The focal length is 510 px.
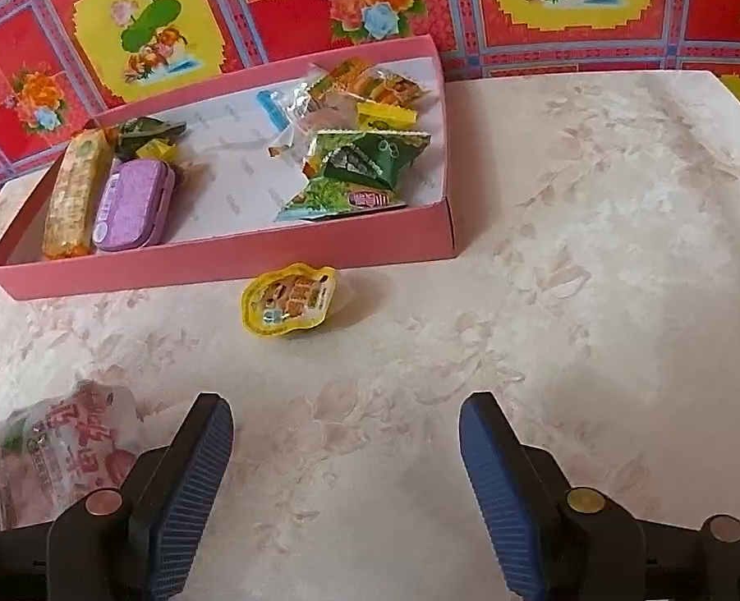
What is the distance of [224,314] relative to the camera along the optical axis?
0.223 m

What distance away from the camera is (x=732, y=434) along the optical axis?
134mm

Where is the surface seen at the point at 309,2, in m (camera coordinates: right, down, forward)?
(-0.038, -0.190, 0.280)

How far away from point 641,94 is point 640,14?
0.199 feet

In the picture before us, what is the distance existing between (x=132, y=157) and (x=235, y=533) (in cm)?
26.8

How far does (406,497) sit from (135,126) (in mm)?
301

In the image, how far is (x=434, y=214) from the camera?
193 mm

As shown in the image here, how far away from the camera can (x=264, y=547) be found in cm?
15.4

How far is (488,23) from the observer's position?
283mm

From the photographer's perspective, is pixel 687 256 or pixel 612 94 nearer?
pixel 687 256

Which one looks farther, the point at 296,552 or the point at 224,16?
the point at 224,16

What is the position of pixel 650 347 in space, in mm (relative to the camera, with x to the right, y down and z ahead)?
(103, 18, 164)

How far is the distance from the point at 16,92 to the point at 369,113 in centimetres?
31.7

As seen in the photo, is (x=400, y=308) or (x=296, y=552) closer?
(x=296, y=552)

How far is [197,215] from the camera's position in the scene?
0.899ft

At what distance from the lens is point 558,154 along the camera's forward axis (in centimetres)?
24.0

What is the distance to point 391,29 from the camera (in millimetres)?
293
